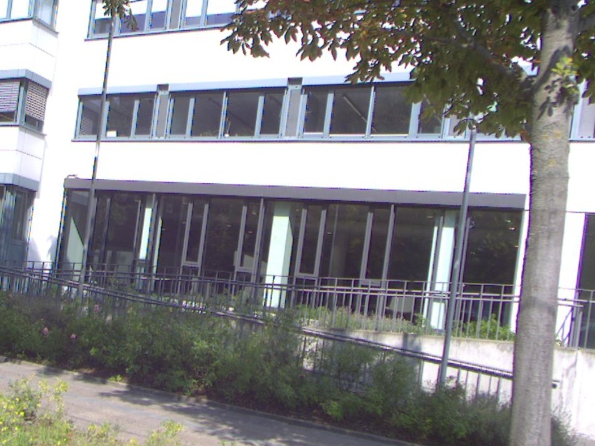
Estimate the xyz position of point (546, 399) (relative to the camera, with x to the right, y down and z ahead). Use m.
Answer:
(1.46, 1.02, 4.37)

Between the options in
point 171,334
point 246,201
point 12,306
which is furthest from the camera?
point 246,201

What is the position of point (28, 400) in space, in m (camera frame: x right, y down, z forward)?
(-2.71, 1.71, 6.50)

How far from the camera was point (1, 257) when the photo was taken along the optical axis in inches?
761

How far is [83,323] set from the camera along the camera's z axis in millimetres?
10412

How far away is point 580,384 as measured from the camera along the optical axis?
37.6ft

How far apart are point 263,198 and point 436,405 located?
9982 millimetres

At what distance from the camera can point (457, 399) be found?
9172 mm

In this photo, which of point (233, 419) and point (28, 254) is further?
point (28, 254)

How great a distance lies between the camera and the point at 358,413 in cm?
908

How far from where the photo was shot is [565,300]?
14.7 ft

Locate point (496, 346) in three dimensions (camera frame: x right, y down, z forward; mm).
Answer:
(3191, 1982, 11937)

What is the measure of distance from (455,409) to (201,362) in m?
3.49

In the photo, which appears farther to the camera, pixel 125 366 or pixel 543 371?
pixel 125 366

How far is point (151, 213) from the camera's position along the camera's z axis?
19.8 m

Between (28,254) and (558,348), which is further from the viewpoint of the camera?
(28,254)

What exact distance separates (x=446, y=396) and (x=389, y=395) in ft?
2.72

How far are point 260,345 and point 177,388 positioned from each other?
4.49ft

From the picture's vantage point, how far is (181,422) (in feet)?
25.7

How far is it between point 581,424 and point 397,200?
273 inches

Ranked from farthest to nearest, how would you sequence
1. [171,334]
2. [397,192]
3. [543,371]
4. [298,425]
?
[397,192] → [171,334] → [298,425] → [543,371]

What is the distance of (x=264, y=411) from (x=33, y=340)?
14.0ft

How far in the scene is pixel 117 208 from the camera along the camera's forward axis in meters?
23.5
